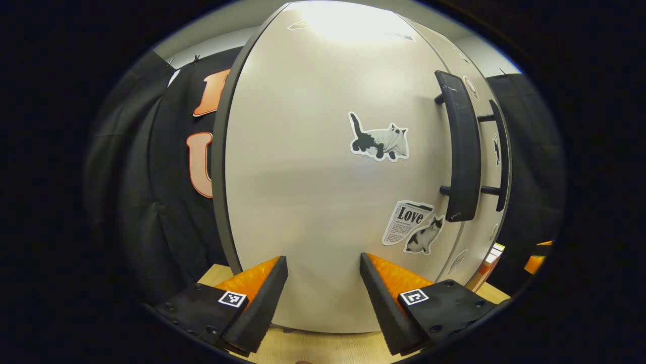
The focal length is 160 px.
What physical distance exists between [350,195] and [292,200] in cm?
5.5

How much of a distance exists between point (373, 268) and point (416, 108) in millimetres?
188

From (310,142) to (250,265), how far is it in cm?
17.8

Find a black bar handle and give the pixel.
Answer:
[462,151]

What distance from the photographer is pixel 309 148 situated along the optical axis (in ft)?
0.472

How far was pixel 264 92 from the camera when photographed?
0.135m

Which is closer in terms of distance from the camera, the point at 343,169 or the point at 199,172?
the point at 343,169

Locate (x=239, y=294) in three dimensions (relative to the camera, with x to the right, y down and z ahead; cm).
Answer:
(-5.1, 7.6, 6.7)

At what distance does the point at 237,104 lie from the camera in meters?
0.137

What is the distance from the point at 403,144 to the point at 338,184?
0.081 meters

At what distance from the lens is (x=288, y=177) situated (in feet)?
0.484

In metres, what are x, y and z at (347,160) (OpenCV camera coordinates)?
(0.024, -0.026, 0.146)

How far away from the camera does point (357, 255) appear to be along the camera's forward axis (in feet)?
0.530

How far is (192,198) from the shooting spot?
622 mm

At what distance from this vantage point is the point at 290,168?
14.6cm

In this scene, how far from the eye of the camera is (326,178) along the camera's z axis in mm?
148

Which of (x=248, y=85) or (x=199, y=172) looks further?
(x=199, y=172)
